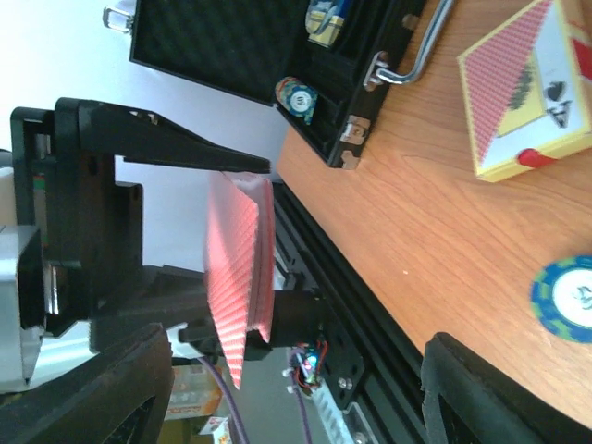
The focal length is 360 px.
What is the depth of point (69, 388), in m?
0.062
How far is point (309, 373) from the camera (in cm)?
40.6
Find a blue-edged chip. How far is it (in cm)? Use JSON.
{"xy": [561, 287], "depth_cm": 17.7}
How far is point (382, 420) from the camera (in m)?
0.065
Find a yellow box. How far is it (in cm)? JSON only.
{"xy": [527, 73], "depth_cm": 20.5}
